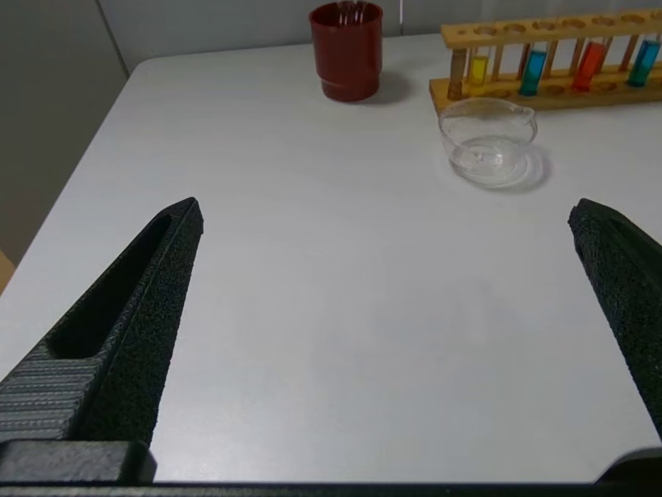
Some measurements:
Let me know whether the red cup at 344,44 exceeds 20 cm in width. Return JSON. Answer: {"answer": false}
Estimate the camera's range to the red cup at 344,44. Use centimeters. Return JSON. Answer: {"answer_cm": 50.5}
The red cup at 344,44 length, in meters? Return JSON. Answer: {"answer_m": 0.114}
